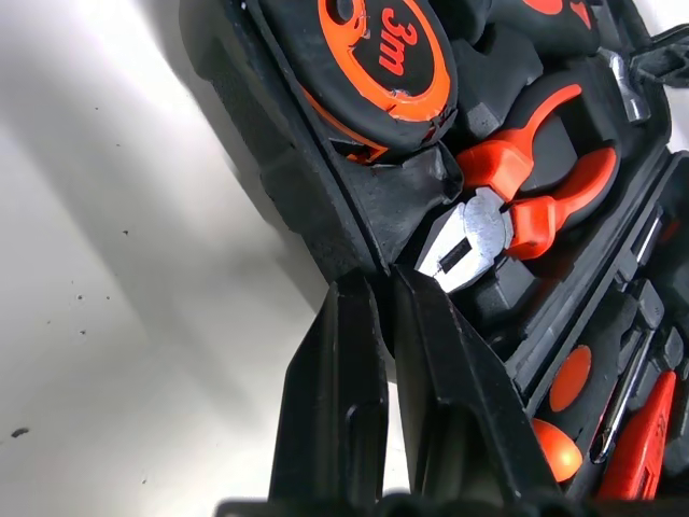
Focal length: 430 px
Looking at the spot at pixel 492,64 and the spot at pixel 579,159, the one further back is the spot at pixel 579,159.
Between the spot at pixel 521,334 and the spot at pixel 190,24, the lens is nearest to the spot at pixel 190,24.
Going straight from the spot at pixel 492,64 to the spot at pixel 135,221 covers 4.9 inches.
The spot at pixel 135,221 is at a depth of 3.8 inches.
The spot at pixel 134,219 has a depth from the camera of 3.8 inches.
